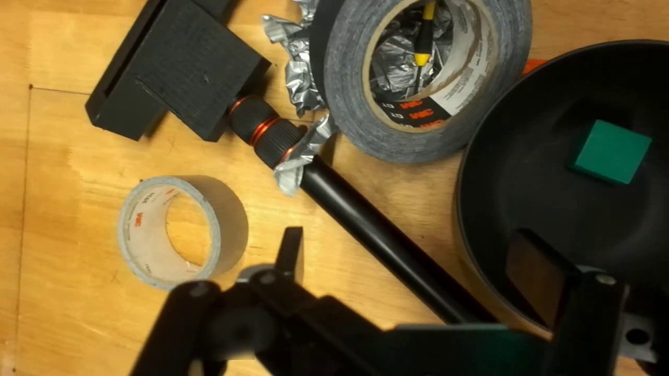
How far is the spot at (x=181, y=79) from me, looking through this camera? Answer: 30.7 cm.
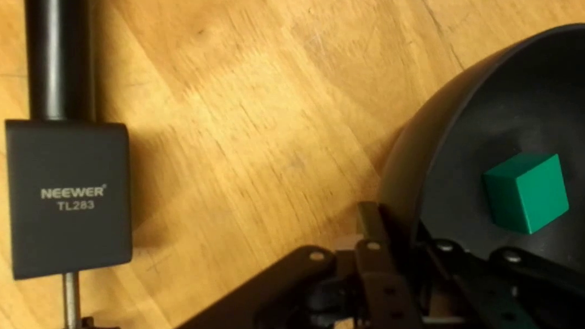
How far is the spot at (x=159, y=326) from me, looking through this camera? Answer: 24.2 cm.
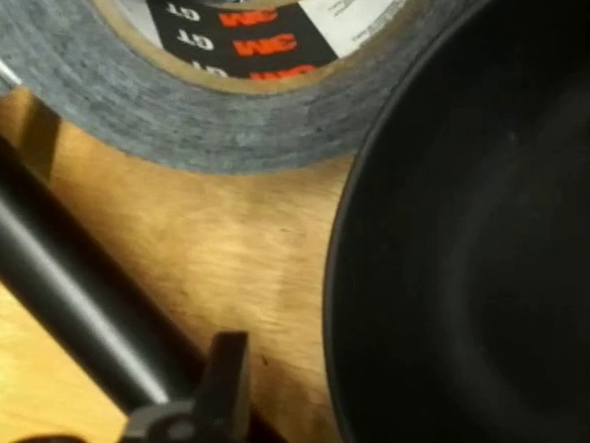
How far is the spot at (x=313, y=265) from me, looking through this camera? Answer: 23.2 cm.
